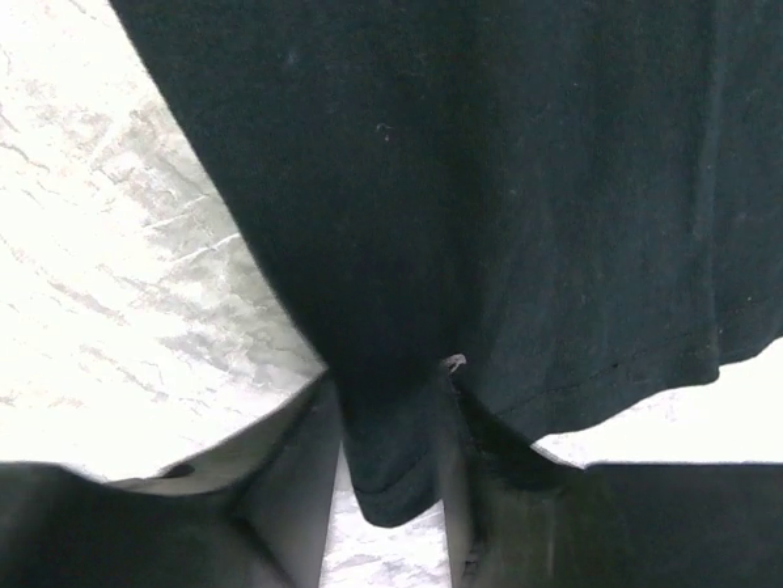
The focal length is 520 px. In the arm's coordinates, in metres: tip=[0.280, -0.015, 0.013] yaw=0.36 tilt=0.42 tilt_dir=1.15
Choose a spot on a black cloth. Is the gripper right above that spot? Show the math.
Black cloth: pixel (557, 193)
Going straight down, the gripper lands at: (384, 367)
Error right in the image ≈ 0.050 m
Error up in the image ≈ 0.048 m
Image right, in the arm's axes = (cos(yaw), sin(yaw)) = (cos(0.36), sin(0.36)) = (0.936, 0.352)
Image up, in the arm's axes = (-sin(yaw), cos(yaw)) = (-0.352, 0.936)
Move = error right × image right + error up × image up = 0.050 × (0.936, 0.352) + 0.048 × (-0.352, 0.936) = (0.030, 0.063) m
Goal = tip + move = (0.280, -0.015) + (0.030, 0.063) = (0.310, 0.048) m
Distance to move = √(0.030² + 0.063²) = 0.070 m
Lined up (within 0.02 m)? 0.070 ≥ 0.02, so no
